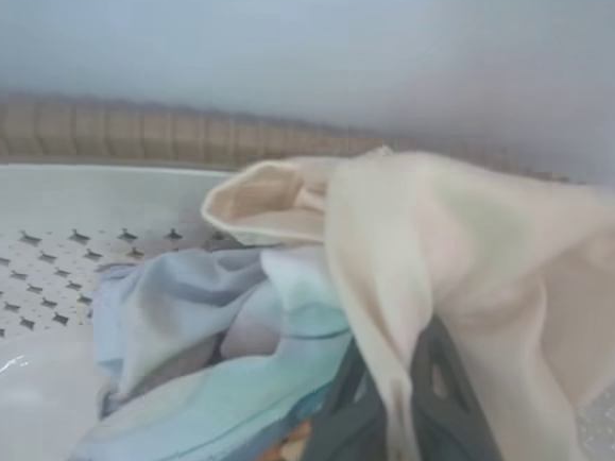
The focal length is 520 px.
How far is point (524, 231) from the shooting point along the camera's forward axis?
99mm

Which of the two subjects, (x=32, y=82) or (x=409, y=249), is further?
(x=32, y=82)

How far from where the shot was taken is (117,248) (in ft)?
0.57

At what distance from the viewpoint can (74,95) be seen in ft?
0.42

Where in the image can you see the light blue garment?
(204, 398)

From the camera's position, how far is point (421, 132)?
5.74 inches

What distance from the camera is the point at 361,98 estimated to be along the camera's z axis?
12.6cm

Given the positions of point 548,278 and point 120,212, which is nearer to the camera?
point 548,278

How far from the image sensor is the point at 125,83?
123mm

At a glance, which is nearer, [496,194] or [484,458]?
[484,458]

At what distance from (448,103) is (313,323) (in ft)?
0.21

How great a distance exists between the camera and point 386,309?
91 millimetres

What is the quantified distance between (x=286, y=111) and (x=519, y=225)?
0.06 metres

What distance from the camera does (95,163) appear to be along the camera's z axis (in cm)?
13.0

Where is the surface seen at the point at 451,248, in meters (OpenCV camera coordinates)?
(0.028, 0.003, 0.100)

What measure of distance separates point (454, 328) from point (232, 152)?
0.225ft

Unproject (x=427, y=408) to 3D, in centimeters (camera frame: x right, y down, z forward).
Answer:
(1.8, 2.7, 7.8)
